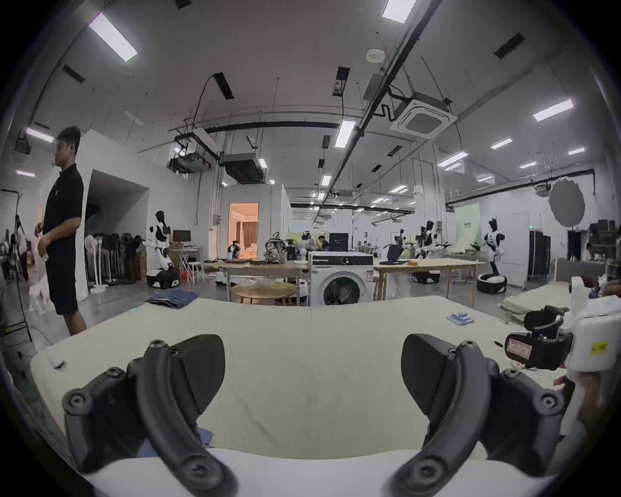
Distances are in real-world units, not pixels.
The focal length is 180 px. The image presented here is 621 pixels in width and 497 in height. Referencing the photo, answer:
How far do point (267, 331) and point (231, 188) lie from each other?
22.910 feet

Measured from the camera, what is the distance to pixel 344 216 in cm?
922.6

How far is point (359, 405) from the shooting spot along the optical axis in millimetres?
349

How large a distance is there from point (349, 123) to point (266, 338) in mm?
4109

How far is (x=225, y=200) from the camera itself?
646.9cm

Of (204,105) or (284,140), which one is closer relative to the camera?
(204,105)

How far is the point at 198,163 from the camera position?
16.111 ft

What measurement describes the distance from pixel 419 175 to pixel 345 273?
6.96 meters

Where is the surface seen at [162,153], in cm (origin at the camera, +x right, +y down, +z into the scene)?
(-506.6, -327.7, 440.9)

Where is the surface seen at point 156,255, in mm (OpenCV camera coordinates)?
(-3201, 137, 2965)

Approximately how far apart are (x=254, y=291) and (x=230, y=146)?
20.702 ft

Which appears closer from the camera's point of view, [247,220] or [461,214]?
[461,214]

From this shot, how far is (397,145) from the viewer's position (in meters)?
6.73

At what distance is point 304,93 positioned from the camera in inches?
166.40

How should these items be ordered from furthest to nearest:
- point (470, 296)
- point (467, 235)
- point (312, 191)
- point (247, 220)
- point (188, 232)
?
point (312, 191) > point (247, 220) > point (188, 232) > point (467, 235) > point (470, 296)

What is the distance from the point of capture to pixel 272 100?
448.1 centimetres

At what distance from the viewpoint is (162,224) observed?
3.02 meters

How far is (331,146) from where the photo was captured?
7503 millimetres

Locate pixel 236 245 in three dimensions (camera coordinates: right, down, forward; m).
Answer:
(-1.606, -0.081, 3.773)

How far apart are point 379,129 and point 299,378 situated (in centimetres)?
786.2

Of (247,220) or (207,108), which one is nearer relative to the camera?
(207,108)

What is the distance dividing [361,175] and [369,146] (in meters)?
2.45

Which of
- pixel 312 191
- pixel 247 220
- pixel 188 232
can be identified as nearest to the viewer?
pixel 188 232
